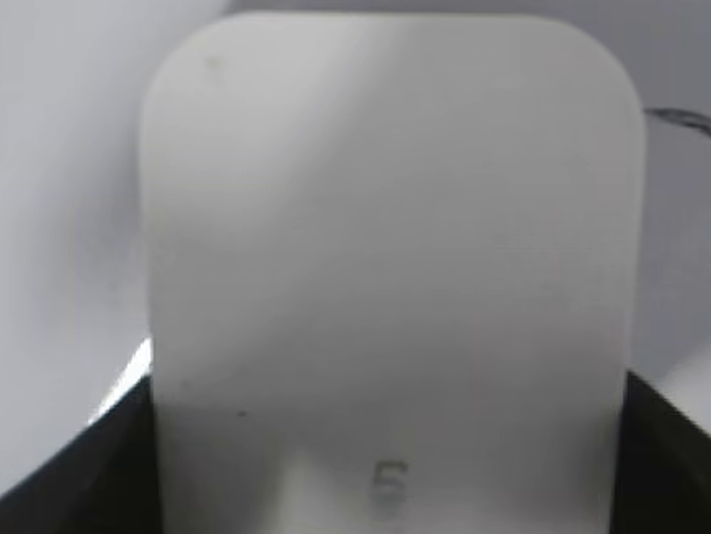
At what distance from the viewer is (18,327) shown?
146mm

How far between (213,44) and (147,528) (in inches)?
2.37

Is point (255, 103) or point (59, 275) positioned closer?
point (255, 103)

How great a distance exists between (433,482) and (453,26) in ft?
0.190

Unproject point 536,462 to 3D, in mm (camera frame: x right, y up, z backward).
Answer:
(24, -26, -104)

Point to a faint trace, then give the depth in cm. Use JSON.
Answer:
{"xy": [706, 129], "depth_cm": 12.7}

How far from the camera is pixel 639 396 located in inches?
4.12

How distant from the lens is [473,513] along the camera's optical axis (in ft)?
0.349

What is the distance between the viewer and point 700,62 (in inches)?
4.88

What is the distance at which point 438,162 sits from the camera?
97 mm

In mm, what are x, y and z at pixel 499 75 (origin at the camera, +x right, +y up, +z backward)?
(17, 23, -96)

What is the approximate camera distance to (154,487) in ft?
0.341

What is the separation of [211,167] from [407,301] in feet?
0.096

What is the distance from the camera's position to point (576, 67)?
9.5 centimetres

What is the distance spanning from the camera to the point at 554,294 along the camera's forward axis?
9.9 centimetres

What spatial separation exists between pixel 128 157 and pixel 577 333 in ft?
0.257

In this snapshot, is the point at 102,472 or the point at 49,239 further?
the point at 49,239
